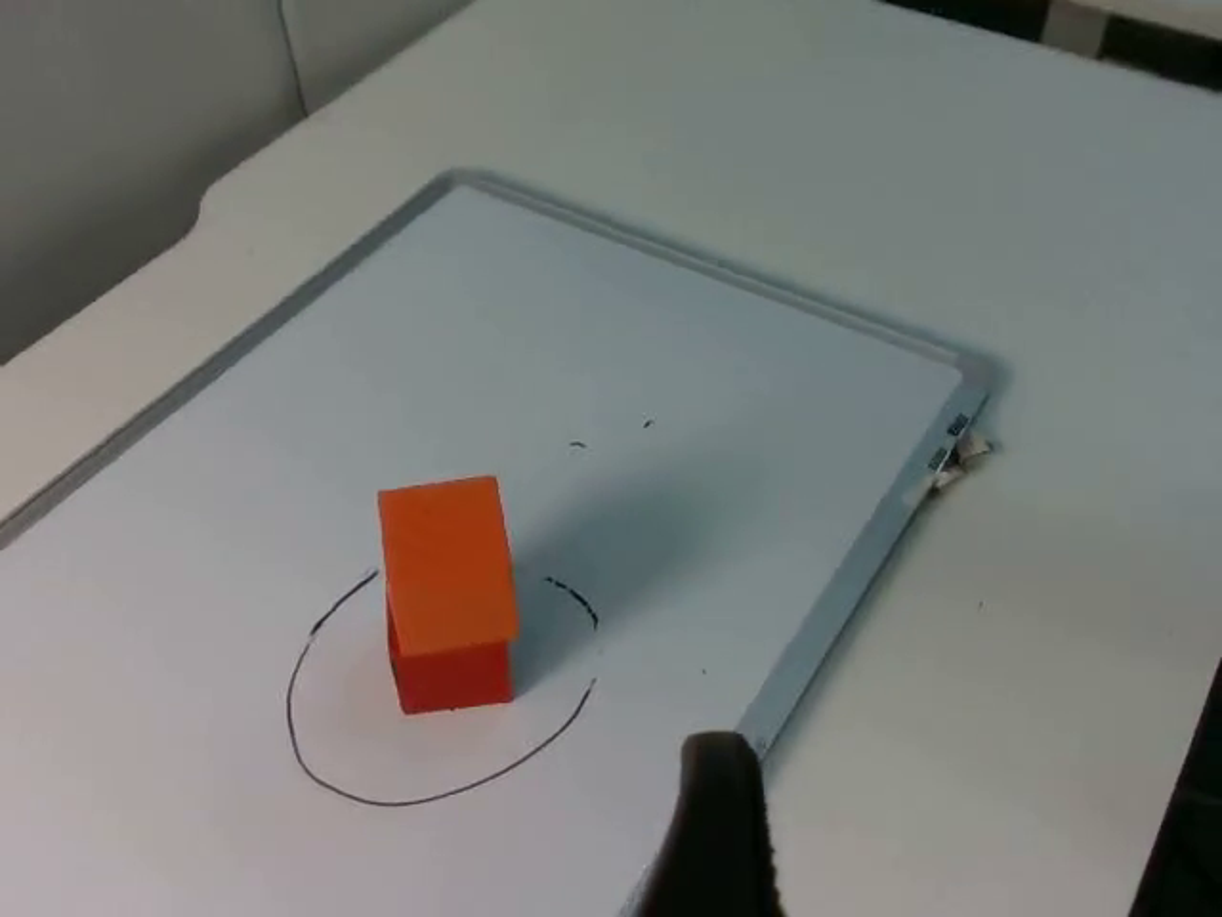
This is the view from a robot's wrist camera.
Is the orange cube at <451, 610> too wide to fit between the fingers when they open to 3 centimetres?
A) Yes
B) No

A

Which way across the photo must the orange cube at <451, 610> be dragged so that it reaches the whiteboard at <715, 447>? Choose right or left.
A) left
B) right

B

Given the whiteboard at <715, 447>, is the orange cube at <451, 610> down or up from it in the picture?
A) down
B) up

A

